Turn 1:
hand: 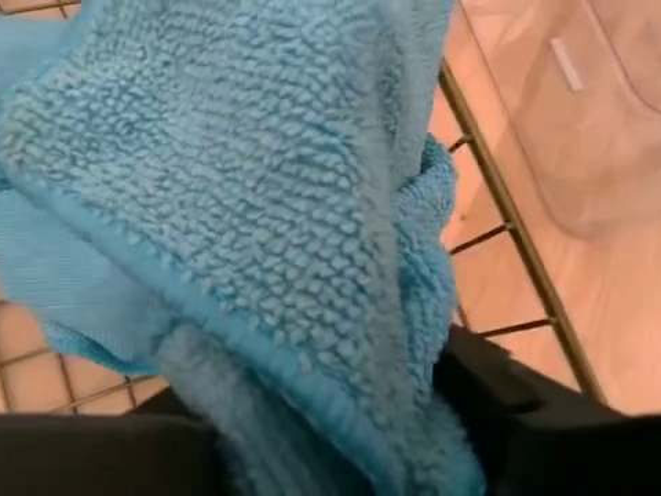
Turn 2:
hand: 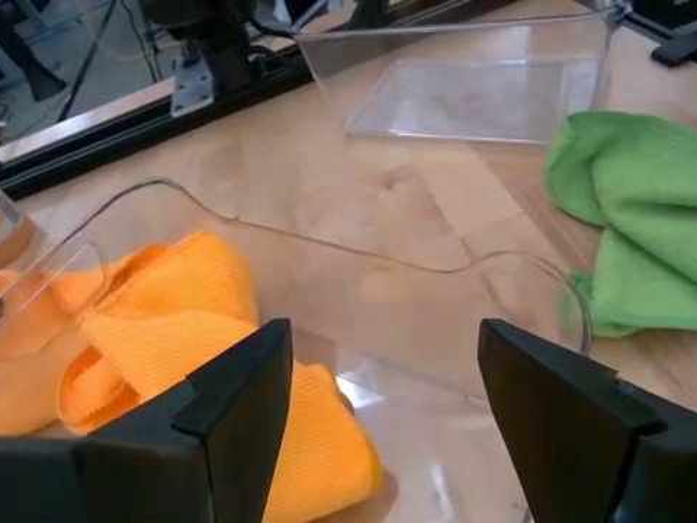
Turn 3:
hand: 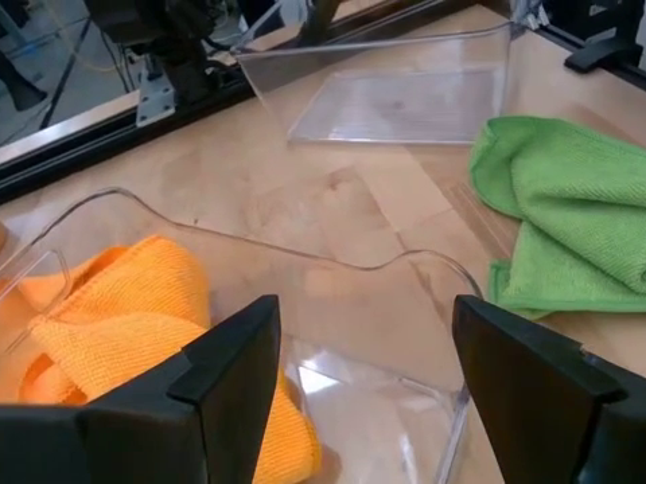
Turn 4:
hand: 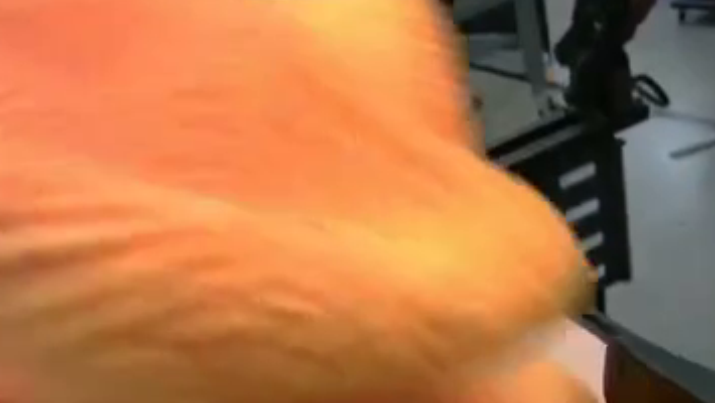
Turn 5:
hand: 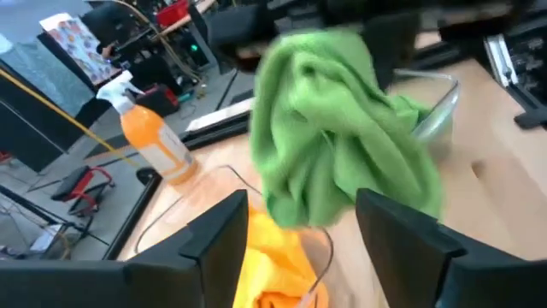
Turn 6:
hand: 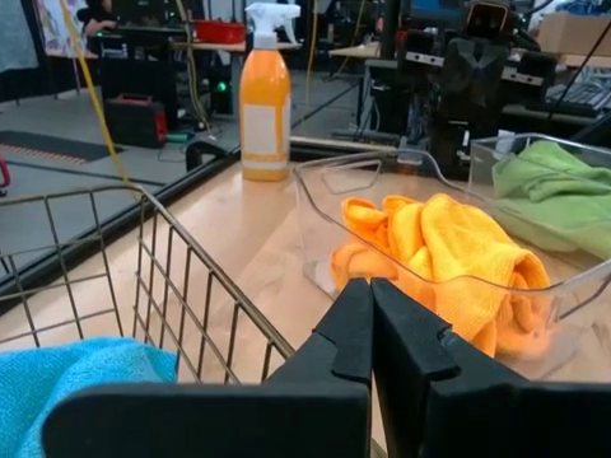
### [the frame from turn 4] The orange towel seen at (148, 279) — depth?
5.4cm

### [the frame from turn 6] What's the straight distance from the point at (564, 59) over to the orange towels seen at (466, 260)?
223.2cm

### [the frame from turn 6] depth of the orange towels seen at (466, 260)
31.3cm

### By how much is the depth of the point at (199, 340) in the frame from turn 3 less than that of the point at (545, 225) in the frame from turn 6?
38.5cm

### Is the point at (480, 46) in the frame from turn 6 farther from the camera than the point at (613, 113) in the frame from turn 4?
nope

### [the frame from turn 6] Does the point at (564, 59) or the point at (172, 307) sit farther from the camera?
the point at (564, 59)

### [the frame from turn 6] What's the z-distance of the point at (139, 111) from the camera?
398.6cm

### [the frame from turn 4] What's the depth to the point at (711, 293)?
178.0cm

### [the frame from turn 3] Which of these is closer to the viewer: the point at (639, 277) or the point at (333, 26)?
the point at (639, 277)

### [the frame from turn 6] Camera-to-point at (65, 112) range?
528.8cm

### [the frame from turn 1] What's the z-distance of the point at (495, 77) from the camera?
30.5cm

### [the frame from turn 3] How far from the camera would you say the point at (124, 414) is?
4.2cm

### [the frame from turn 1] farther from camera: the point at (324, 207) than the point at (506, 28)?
nope

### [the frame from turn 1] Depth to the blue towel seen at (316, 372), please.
6.5cm

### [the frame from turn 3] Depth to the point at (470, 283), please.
27.4cm

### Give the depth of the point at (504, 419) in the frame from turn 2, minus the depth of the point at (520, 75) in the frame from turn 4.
-320.1cm

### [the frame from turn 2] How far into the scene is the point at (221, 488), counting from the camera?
6.3cm

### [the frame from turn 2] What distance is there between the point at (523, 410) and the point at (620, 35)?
46.3cm

